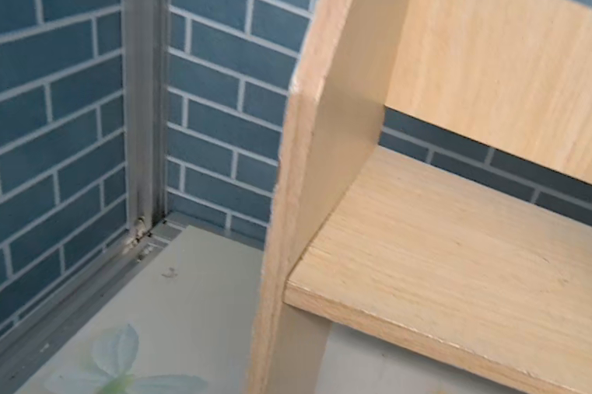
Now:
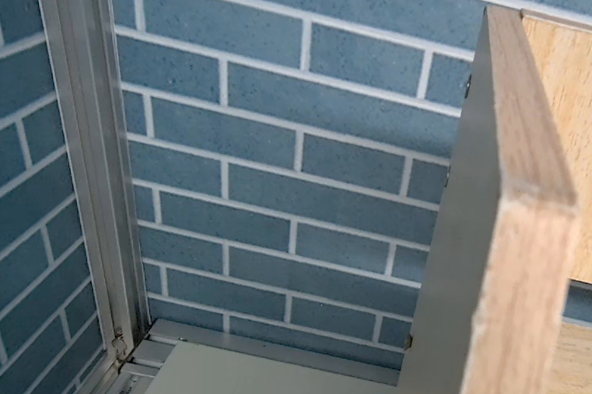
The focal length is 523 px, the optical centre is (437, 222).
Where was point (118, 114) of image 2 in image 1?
[165, 31]
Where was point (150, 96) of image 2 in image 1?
[191, 20]
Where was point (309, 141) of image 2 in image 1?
hidden
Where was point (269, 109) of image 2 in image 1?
[281, 40]
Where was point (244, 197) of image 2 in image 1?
[254, 112]
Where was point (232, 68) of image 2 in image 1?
[256, 4]
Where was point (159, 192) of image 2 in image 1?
[188, 100]
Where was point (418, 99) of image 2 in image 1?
hidden
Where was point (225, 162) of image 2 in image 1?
[243, 80]
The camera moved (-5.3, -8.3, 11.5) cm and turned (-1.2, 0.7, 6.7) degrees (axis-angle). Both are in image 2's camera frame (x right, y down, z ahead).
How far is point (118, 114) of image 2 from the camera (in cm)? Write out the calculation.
Match in image 1: (165, 31)
Lens distortion: small, but non-square pixels can throw off triangulation
Depth by eye ≈ 42.8 cm
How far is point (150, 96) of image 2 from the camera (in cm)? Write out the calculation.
Match in image 1: (191, 20)
Lens distortion: small, but non-square pixels can throw off triangulation
Depth by eye ≈ 42.7 cm
